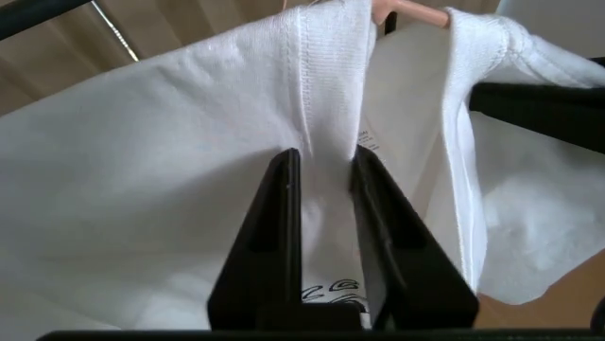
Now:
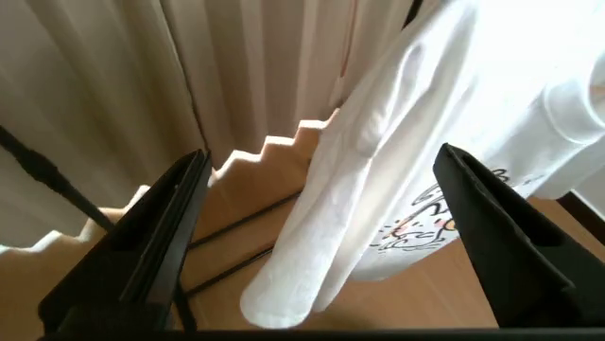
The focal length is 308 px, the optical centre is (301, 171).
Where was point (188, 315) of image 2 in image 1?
out of view
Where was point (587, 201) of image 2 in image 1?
out of view
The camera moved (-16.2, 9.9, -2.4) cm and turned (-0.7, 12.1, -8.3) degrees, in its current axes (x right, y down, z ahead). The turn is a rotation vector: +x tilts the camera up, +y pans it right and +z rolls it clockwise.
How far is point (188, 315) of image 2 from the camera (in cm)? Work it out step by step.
Match in image 1: out of view, so can't triangulate
Depth ≈ 111.6 cm
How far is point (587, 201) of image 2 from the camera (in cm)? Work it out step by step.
Match in image 1: out of view, so can't triangulate
Depth ≈ 141.9 cm
